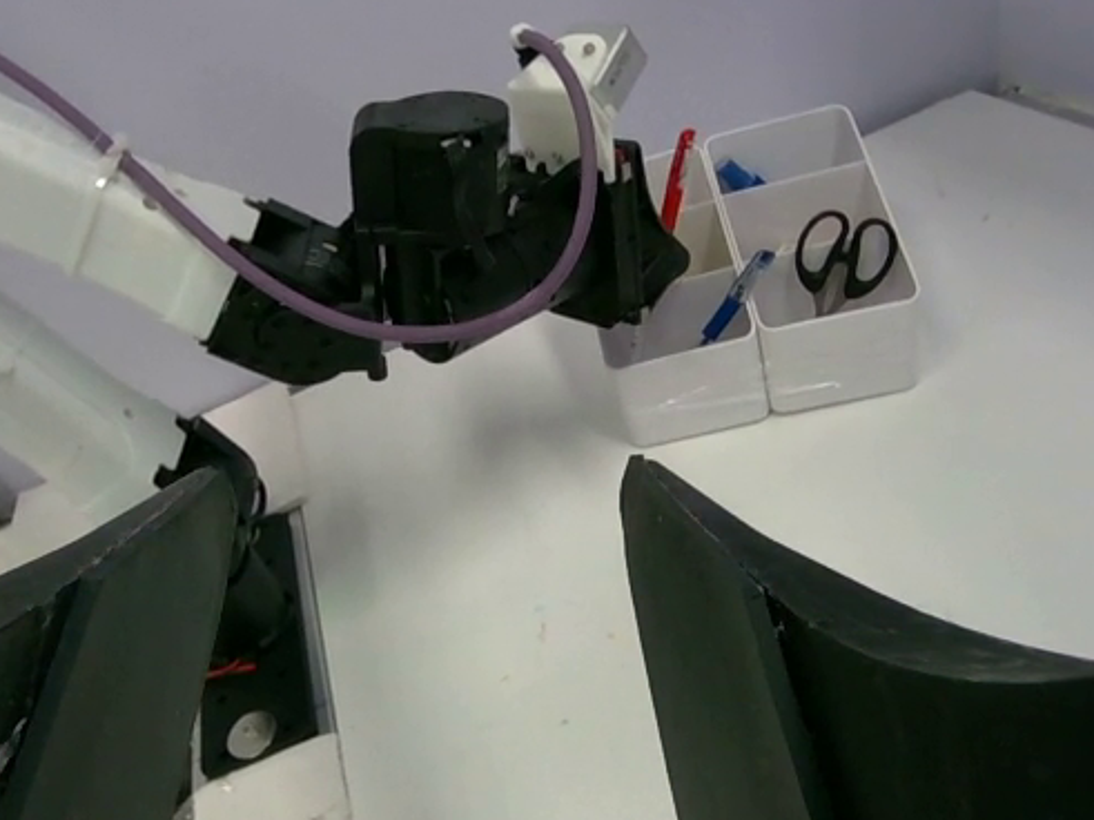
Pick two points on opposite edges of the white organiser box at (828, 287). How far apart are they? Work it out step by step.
True size ≈ 19.5 cm
Edge pixels: (783, 119), (858, 396)
Size in the image = √((858 - 783)² + (396 - 119)²) = 287 px
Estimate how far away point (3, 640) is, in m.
0.077
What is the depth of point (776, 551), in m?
0.101
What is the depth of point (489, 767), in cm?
44.4
